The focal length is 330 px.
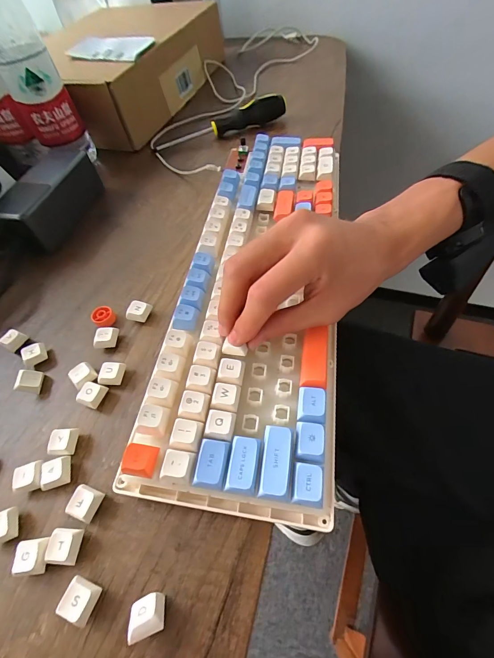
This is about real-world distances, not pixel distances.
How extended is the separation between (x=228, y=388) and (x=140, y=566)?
0.11m

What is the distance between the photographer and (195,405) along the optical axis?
0.21 metres

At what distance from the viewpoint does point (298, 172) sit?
0.36 meters

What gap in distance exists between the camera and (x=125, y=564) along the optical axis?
0.637 feet

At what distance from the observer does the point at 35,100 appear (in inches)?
15.43

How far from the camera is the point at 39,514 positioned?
21.5cm

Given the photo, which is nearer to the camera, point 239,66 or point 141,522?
point 141,522

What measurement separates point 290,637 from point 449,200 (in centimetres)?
89.1

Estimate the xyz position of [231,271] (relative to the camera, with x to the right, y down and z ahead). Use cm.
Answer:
(-1.0, -3.6, 20.4)

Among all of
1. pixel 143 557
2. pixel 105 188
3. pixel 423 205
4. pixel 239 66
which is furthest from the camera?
pixel 239 66

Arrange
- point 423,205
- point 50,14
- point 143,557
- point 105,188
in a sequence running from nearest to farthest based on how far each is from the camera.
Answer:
1. point 143,557
2. point 423,205
3. point 105,188
4. point 50,14

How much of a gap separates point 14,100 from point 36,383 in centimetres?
36.8

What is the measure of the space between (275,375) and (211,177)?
30.2cm

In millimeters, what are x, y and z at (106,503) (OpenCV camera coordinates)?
(-90, 112, 212)

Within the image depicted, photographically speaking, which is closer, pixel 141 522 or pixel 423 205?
pixel 141 522

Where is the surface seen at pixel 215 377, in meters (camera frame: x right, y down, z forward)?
(-0.022, 0.034, 0.226)

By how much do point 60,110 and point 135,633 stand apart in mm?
522

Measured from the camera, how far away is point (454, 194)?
23.8cm

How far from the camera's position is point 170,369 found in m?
0.22

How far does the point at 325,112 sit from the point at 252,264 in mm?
434

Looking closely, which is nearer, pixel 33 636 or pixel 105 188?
pixel 33 636

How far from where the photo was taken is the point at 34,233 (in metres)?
0.34

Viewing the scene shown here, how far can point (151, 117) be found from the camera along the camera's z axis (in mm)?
514
